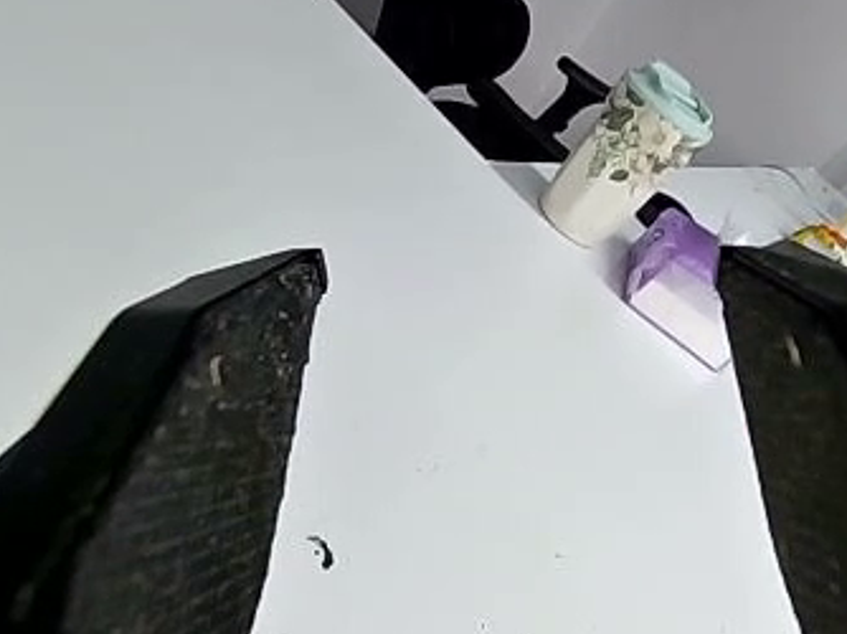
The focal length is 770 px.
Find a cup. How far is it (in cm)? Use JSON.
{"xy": [653, 128], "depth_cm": 58.4}
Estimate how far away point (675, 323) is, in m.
0.607
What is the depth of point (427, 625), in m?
0.277
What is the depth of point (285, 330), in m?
0.091
